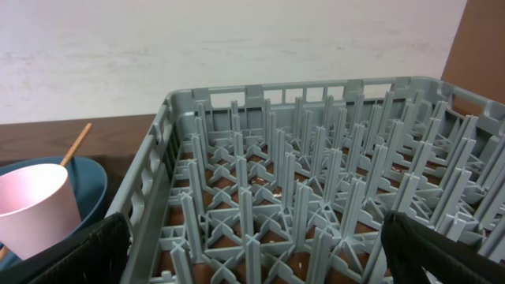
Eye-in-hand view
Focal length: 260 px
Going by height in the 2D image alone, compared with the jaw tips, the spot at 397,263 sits lower.
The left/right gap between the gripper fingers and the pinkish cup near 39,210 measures 18.8 cm to the left.
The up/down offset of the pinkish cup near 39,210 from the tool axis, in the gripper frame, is 7.9 cm down.
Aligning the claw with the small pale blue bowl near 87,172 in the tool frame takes 22.7 cm to the left and 11.4 cm down.
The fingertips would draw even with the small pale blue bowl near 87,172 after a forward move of 22.8 cm.
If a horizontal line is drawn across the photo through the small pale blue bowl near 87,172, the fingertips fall below it.
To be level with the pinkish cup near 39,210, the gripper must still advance 10.6 cm.
